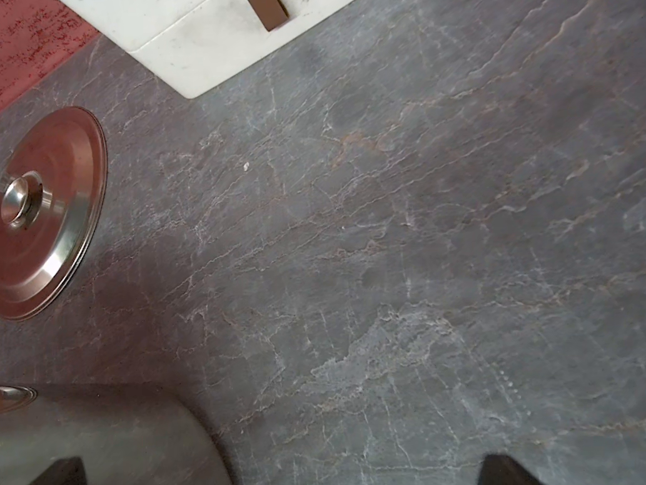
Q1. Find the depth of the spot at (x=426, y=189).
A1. Maybe 291mm.

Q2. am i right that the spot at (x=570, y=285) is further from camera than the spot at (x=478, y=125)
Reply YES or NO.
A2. NO.

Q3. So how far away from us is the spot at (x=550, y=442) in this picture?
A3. That's 230mm.

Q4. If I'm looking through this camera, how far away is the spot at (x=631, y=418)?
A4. 220mm.

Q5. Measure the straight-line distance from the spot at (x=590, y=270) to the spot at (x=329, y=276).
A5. Straight line: 152mm.

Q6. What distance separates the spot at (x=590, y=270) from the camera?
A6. About 242mm.

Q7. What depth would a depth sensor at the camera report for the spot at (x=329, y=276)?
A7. About 306mm from the camera.

